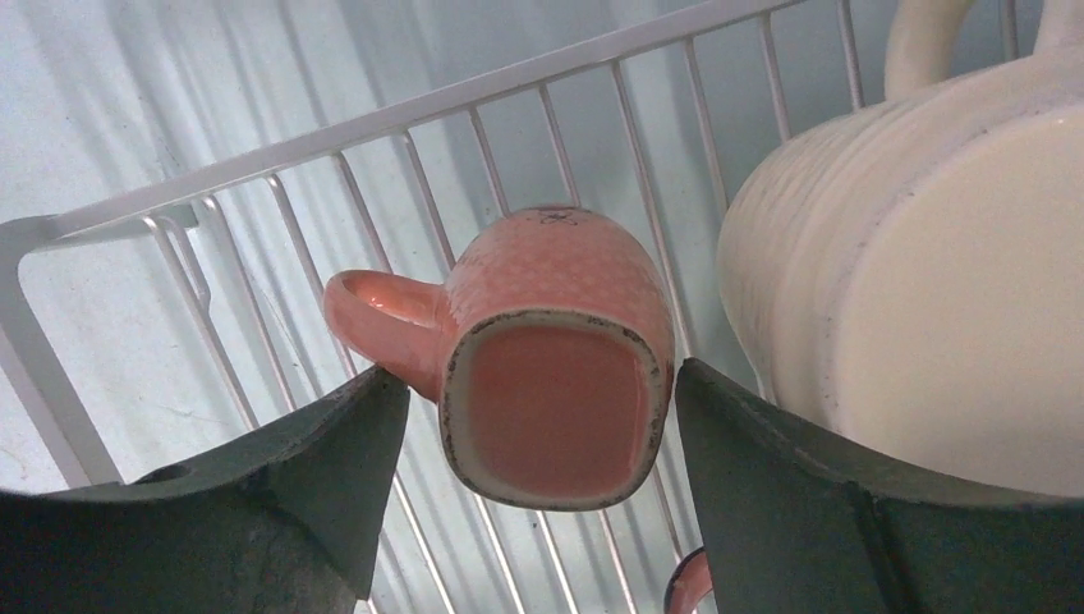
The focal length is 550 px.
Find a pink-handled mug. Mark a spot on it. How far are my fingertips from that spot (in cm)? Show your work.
Where the fingertips would meet: pixel (540, 370), depth ≈ 14.9 cm
Pink-handled mug: pixel (532, 344), depth ≈ 11.2 cm
Ahead = object depth - fingertip depth = 11.2 - 14.9 = -3.7 cm
Right of the fingertips ≈ -0.1 cm
Down from the fingertips ≈ -0.9 cm
Total distance = √(ahead² + right² + down²) = √((-3.7)² + (-0.1)² + (-0.9)²) = 3.8 cm
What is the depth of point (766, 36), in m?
0.209
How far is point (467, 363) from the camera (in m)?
0.114
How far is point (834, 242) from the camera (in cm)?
10.2
